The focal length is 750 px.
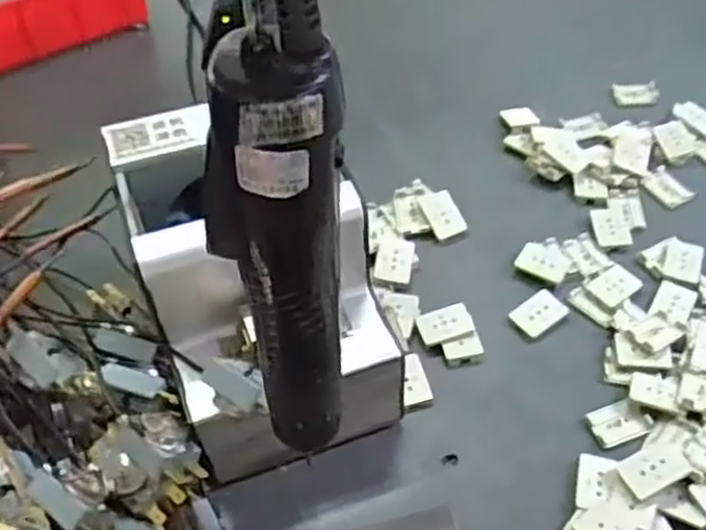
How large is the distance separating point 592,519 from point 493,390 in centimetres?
10.9

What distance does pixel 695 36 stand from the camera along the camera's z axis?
2.357 feet

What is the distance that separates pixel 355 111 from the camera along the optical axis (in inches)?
26.97

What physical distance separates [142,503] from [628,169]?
0.45m

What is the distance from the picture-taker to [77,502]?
36.8cm

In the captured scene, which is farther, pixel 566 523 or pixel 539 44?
pixel 539 44

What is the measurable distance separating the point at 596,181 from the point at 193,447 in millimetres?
388

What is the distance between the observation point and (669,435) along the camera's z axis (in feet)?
1.48

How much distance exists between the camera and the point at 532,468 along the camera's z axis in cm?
44.6

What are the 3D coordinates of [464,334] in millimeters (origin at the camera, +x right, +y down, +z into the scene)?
(78, 49, 516)

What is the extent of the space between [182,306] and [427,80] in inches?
15.34

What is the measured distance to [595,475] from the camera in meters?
0.44

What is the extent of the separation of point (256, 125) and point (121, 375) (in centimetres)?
25.1

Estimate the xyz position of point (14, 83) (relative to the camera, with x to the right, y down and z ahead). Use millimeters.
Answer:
(-315, -166, 742)

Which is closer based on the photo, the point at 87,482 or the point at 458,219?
the point at 87,482

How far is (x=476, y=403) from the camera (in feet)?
1.59

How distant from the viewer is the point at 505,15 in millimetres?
765

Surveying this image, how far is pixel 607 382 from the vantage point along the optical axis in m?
0.49

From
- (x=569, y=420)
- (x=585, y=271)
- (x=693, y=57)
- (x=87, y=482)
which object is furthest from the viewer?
(x=693, y=57)

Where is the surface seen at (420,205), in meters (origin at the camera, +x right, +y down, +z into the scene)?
(0.053, -0.045, 0.589)

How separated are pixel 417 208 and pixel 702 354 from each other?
0.23m

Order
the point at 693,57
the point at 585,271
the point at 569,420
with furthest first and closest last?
the point at 693,57
the point at 585,271
the point at 569,420
